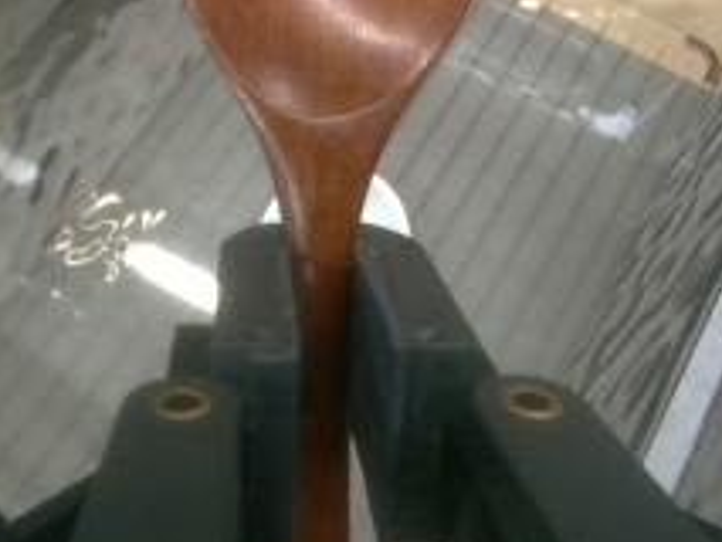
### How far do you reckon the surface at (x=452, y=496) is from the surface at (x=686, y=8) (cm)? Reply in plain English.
Best guess: 22.4 centimeters.

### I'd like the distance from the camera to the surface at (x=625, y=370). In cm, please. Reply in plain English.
It's 17.4 centimeters away.

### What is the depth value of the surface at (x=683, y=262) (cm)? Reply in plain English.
Maybe 18.2 centimeters.

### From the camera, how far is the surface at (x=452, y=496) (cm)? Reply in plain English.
Roughly 7.6 centimeters.

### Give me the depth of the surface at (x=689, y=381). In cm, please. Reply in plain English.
Depth: 22.9 centimeters.

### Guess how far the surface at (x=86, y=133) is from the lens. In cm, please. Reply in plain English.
Somewhere near 21.8 centimeters.

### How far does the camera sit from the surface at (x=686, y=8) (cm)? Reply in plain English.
I'd say 24.9 centimeters.

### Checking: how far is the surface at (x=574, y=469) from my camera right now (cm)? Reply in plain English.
Roughly 6.3 centimeters.

